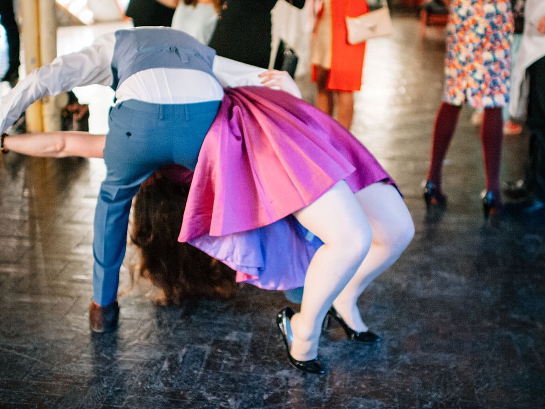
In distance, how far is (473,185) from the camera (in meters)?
4.86

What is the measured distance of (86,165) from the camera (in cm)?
499

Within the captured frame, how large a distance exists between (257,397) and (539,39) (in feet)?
9.29

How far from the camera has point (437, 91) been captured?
7.97m

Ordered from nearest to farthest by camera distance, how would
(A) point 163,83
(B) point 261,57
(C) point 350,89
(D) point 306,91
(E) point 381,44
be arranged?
(A) point 163,83, (B) point 261,57, (C) point 350,89, (D) point 306,91, (E) point 381,44

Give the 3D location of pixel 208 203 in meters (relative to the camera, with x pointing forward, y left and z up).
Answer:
(2.50, 0.23, 0.00)

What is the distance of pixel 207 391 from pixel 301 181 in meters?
0.87

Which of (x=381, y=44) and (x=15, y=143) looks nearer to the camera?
(x=15, y=143)

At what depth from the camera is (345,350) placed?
2.86 m

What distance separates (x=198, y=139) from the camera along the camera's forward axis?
2.44 meters

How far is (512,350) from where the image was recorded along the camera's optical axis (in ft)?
9.39

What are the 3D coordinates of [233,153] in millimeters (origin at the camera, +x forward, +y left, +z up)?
(2380, 134, 177)

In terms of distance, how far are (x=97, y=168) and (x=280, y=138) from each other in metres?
2.91

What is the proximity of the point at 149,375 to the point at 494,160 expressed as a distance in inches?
103

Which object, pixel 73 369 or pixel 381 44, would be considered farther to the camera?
pixel 381 44

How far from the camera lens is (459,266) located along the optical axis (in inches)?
143

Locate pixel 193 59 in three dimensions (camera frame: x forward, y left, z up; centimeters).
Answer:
(250, 29, 53)

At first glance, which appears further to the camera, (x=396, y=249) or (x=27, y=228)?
(x=27, y=228)

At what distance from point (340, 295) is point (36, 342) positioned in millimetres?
1260

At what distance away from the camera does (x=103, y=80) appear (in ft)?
8.59

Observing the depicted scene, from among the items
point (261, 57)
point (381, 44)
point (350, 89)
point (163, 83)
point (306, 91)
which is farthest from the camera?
point (381, 44)

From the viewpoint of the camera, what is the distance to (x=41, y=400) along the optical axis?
2471 millimetres

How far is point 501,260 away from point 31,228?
2.61m
